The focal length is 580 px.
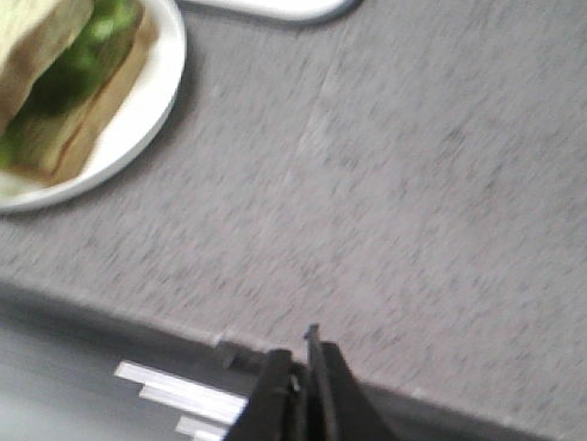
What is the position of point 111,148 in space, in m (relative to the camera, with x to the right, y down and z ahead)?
(-0.103, -0.041, 0.334)

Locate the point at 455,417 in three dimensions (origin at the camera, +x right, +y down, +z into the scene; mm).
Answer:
(74, 90, 267)

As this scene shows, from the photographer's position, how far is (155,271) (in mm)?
302

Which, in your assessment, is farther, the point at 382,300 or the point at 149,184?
the point at 149,184

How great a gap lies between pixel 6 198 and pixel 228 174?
118mm

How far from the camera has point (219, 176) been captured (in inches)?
12.93

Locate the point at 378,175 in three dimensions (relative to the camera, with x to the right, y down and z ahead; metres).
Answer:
(0.046, -0.024, 0.322)

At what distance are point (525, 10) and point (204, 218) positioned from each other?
242 mm

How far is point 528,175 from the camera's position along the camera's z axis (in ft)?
1.036

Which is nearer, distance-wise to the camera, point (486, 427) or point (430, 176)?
point (486, 427)

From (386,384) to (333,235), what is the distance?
0.080 meters

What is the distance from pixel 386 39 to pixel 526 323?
0.194 m

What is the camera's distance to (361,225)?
12.11 inches

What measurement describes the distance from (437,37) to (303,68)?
8.6cm

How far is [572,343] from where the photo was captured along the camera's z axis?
0.888 ft

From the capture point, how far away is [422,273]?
29.2 cm

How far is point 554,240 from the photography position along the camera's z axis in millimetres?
296

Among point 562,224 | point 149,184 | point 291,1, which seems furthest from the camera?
point 291,1

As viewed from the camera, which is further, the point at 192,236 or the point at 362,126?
the point at 362,126

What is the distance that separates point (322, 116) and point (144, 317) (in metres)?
0.152

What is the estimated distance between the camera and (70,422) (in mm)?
1233

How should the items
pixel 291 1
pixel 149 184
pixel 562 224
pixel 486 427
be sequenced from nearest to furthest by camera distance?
1. pixel 486 427
2. pixel 562 224
3. pixel 149 184
4. pixel 291 1

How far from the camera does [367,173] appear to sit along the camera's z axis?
0.323 m
